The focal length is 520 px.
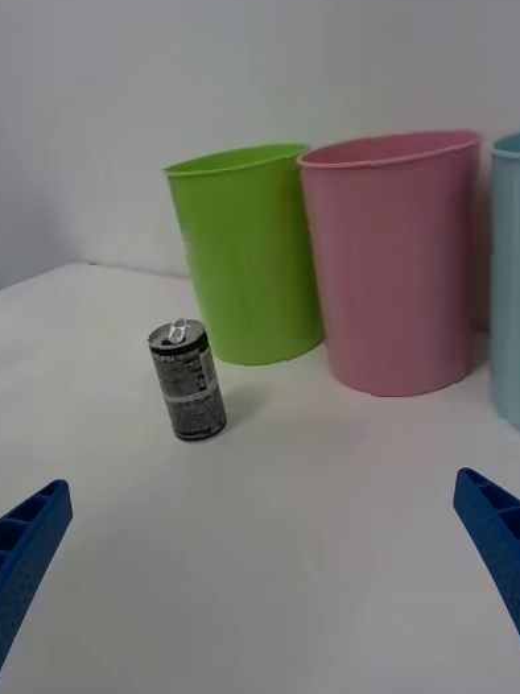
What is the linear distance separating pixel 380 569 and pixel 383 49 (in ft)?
1.604

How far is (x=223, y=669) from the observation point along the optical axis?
0.288 metres

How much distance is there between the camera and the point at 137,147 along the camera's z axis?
81.7cm

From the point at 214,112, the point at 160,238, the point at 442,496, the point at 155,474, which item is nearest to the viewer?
the point at 442,496

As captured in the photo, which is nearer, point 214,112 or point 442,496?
point 442,496

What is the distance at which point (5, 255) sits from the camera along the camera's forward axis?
4.169ft

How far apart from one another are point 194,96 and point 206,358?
1.404 ft

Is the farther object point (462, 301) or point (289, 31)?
point (289, 31)

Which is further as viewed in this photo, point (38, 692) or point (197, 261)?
point (197, 261)

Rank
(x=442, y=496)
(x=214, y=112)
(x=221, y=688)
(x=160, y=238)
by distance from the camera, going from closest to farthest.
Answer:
(x=221, y=688), (x=442, y=496), (x=214, y=112), (x=160, y=238)

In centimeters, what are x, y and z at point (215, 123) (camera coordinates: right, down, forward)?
(-6.0, -30.3, 69.8)

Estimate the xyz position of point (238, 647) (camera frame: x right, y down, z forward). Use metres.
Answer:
(-0.013, 0.174, 0.299)

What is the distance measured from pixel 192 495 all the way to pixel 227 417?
107mm

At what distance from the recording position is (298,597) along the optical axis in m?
0.323

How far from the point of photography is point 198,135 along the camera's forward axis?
2.386ft

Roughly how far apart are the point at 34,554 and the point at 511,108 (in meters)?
0.535

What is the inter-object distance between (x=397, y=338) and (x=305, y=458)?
13.6cm

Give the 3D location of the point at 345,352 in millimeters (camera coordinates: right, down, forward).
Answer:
(83, 6, 511)

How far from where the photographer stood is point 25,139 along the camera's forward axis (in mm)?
999

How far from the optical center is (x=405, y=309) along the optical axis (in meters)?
0.455

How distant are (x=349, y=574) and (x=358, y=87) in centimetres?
48.5

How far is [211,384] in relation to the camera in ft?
1.544

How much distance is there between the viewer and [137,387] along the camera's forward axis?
0.595 meters
